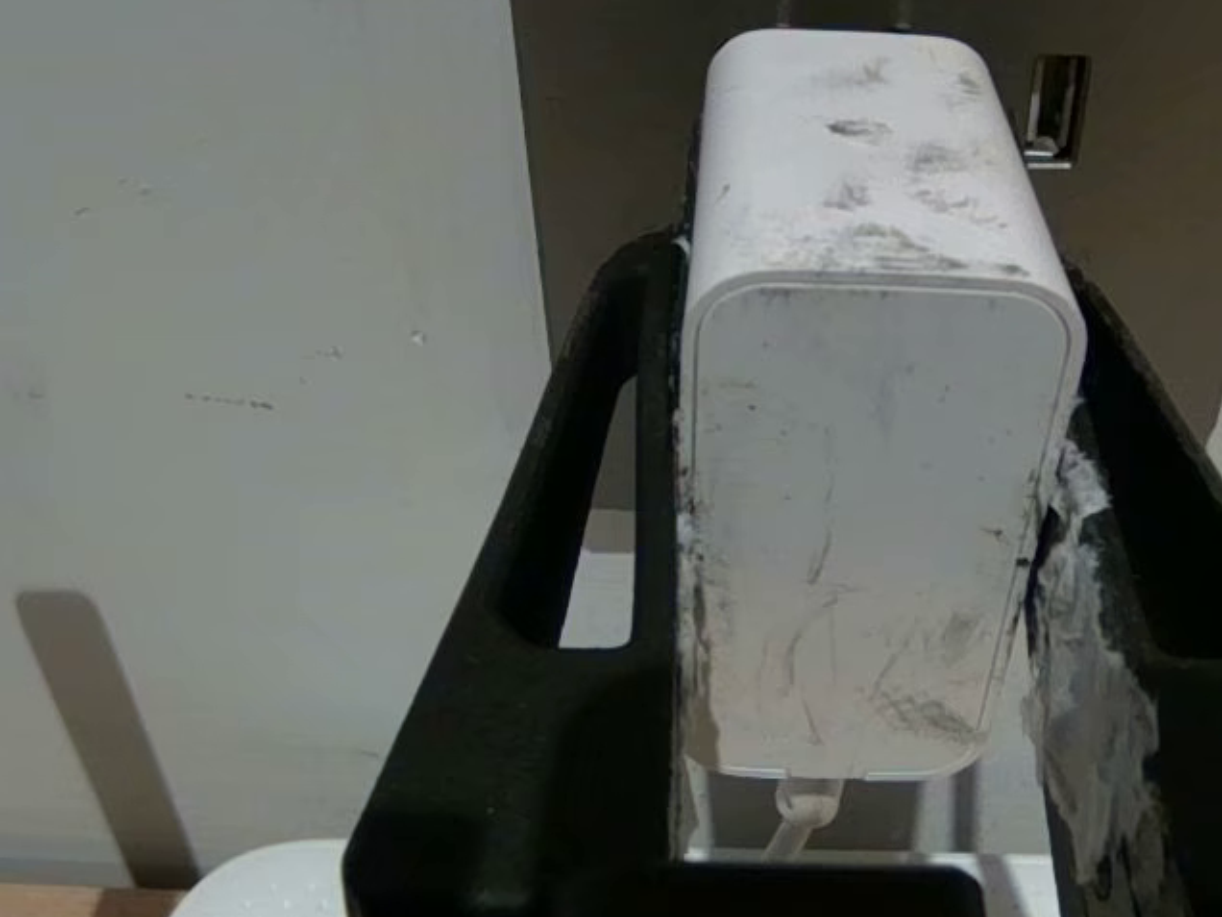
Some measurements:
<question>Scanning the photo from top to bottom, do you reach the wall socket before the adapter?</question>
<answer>yes</answer>
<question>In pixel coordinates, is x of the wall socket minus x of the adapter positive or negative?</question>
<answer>positive</answer>
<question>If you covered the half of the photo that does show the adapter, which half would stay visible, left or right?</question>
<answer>left</answer>
